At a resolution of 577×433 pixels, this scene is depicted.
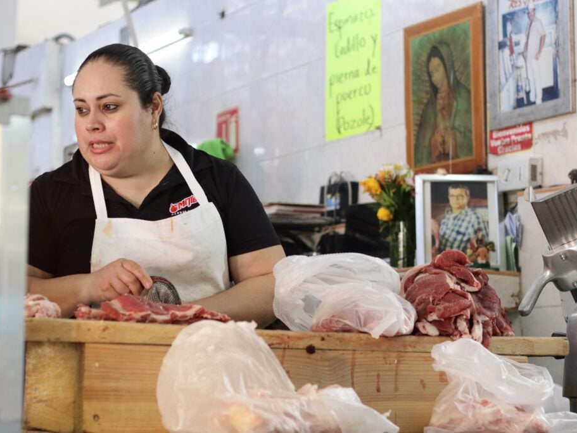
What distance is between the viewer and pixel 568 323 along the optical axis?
303 cm

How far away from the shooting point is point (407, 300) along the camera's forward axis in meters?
2.74

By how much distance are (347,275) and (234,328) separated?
69 cm

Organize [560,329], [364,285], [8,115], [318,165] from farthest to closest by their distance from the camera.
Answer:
[318,165], [560,329], [364,285], [8,115]

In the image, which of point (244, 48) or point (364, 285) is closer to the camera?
point (364, 285)

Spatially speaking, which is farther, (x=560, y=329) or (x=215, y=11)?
(x=215, y=11)

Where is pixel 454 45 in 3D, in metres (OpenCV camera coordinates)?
(0.94, -0.97, 5.41)

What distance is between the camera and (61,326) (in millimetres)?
2060

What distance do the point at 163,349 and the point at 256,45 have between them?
5.17 metres

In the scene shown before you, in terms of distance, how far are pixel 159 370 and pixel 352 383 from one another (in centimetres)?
55

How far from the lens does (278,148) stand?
6806mm

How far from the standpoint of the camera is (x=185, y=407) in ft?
6.34

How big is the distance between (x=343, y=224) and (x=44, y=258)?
2.79 m

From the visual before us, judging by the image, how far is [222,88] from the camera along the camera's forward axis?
739 centimetres

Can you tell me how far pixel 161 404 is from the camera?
199 centimetres

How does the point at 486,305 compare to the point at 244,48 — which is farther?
the point at 244,48

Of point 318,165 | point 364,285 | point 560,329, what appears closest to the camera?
point 364,285

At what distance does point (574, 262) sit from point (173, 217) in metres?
1.30

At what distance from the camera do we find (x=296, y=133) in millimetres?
6629

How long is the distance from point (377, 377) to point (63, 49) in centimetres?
730

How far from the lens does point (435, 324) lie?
2620 millimetres

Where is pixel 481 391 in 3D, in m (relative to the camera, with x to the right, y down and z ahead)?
(0.48, 0.44, 2.40)

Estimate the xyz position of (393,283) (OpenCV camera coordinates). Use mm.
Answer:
(300, 190, 2730)
